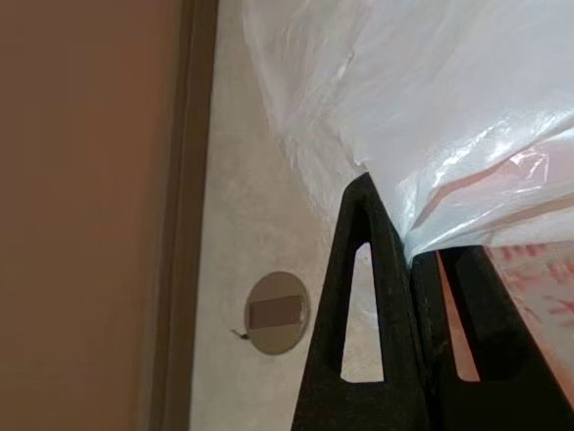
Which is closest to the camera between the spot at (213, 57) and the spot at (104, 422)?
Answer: spot at (104, 422)
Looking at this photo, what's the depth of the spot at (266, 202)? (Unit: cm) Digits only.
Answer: 50.8
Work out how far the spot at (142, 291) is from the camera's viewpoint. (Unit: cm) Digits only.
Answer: 50.3
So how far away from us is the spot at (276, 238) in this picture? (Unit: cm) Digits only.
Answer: 49.6
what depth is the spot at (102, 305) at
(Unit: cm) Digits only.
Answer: 47.0
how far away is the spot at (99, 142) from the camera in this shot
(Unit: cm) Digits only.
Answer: 49.2
